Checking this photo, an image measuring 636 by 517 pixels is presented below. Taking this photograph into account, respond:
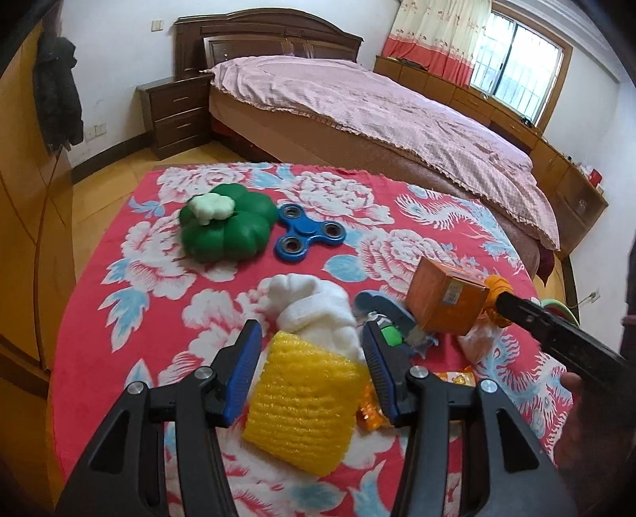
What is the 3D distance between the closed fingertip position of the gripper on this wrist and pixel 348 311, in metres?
0.028

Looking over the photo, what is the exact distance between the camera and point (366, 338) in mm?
112

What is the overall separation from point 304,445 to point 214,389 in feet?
0.217

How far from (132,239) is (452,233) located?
379 millimetres

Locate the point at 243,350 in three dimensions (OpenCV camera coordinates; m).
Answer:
(-0.029, 0.035, 0.092)

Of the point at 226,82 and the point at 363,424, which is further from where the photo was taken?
the point at 226,82

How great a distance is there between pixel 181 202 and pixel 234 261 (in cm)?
11.3

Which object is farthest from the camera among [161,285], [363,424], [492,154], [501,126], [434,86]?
[434,86]

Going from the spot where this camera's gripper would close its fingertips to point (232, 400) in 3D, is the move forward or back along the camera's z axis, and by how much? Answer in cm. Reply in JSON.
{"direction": "back", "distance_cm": 6.0}

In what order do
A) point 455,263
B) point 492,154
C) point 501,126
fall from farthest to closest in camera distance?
point 501,126, point 492,154, point 455,263

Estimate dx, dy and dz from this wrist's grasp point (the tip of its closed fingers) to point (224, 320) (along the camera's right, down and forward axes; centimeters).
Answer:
(-6.6, 0.8, 3.8)

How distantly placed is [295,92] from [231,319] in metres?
1.101

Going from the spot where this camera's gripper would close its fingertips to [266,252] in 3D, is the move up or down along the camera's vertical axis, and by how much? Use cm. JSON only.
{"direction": "up", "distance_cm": 4.4}

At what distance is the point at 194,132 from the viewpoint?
4.260ft

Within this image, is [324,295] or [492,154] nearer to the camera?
[324,295]

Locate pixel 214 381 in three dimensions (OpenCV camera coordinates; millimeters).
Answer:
(-35, 41, 73)

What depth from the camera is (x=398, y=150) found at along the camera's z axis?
27.91 inches

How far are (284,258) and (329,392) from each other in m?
0.128

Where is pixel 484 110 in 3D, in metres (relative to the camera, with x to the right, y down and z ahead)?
(1.950, -1.754, 1.888)

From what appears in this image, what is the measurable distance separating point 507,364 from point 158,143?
1756 mm

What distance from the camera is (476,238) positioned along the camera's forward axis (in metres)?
0.292

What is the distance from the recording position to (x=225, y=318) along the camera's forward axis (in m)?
0.169

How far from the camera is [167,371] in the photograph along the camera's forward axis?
135 millimetres

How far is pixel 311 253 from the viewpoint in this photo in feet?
0.731

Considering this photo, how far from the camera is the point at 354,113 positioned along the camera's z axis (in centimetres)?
80.4

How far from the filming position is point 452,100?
2.086 m

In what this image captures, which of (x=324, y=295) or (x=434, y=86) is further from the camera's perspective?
(x=434, y=86)
